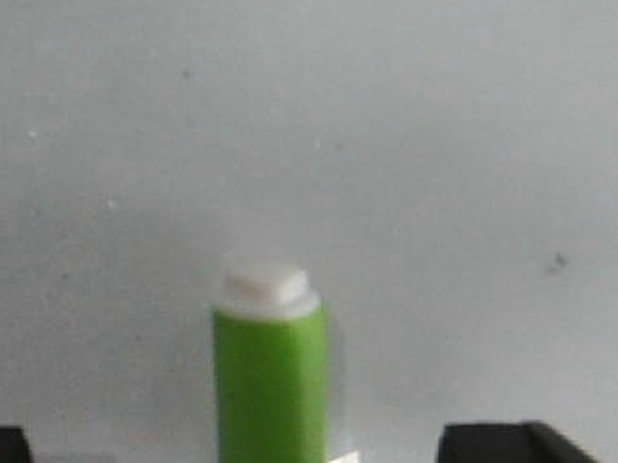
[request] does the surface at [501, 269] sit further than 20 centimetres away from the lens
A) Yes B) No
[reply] B
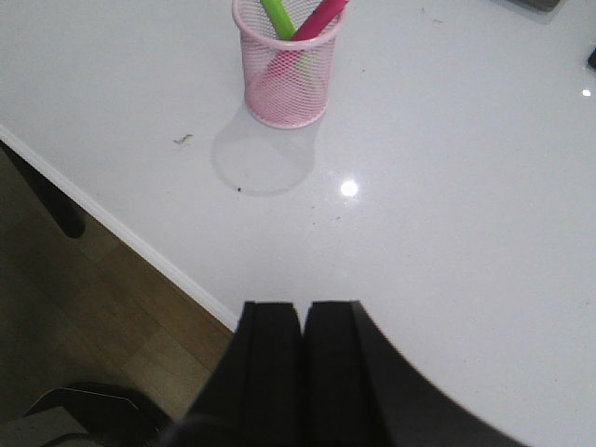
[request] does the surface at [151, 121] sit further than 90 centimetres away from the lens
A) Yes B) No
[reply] B
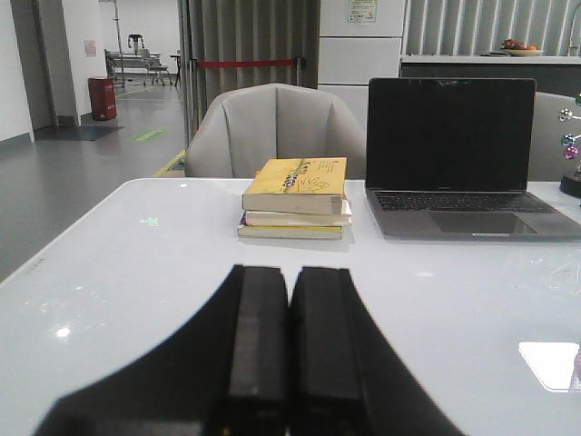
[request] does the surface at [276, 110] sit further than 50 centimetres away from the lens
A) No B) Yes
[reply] B
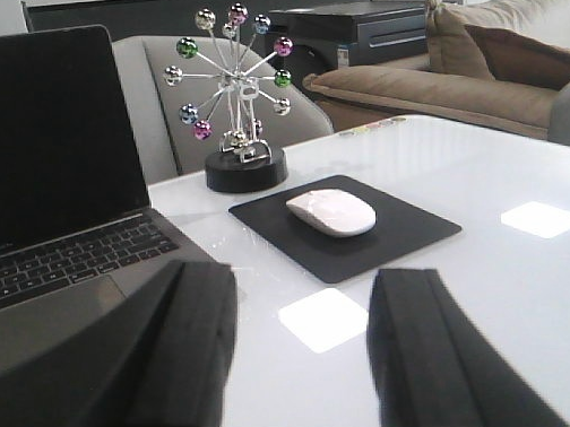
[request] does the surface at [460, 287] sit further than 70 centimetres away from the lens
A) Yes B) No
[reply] B
